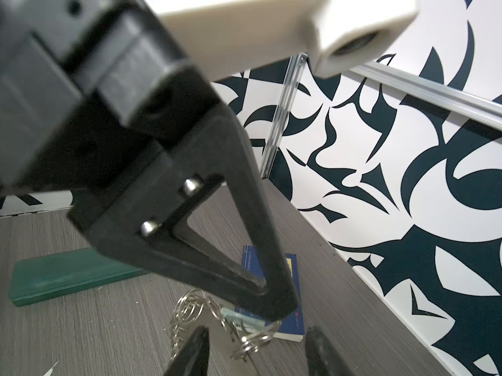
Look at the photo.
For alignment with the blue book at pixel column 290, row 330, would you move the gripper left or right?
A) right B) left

A

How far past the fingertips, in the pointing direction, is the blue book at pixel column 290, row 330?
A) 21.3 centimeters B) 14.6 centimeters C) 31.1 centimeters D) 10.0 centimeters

A

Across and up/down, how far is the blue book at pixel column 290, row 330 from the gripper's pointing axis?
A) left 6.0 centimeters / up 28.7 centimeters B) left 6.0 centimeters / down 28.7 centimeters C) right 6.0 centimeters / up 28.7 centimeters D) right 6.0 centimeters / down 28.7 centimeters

D

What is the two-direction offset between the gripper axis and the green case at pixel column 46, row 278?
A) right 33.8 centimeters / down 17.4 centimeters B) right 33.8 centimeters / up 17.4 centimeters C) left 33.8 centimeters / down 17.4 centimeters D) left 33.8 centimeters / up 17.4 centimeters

C

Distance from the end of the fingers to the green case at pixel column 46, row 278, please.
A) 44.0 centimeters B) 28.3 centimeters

A

